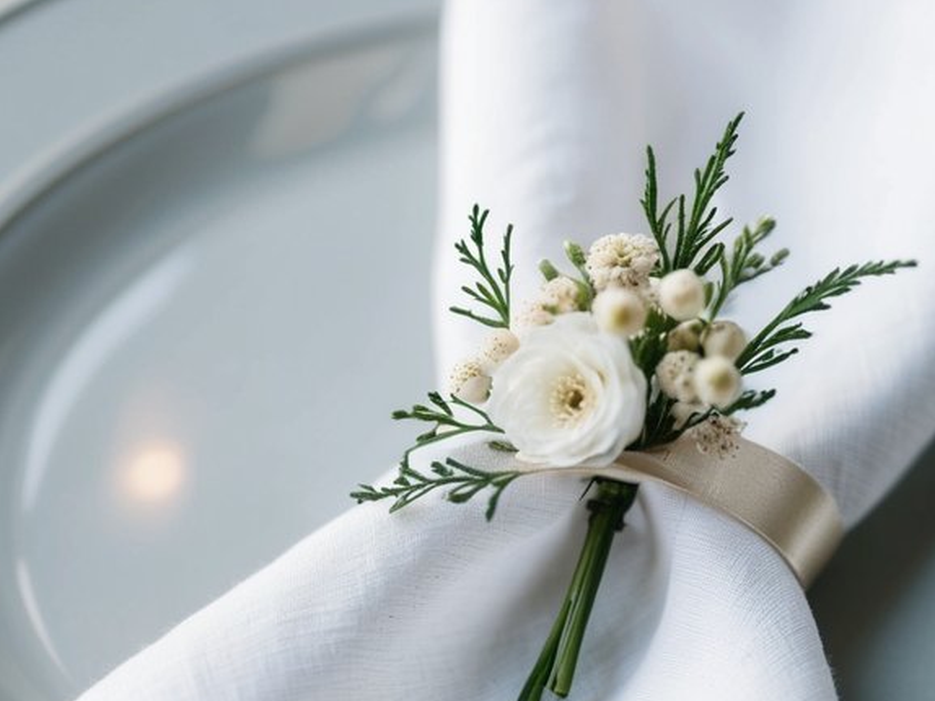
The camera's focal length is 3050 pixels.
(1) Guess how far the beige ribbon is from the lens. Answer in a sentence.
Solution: That's 0.516 m.
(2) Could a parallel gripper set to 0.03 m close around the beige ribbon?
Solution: Yes.
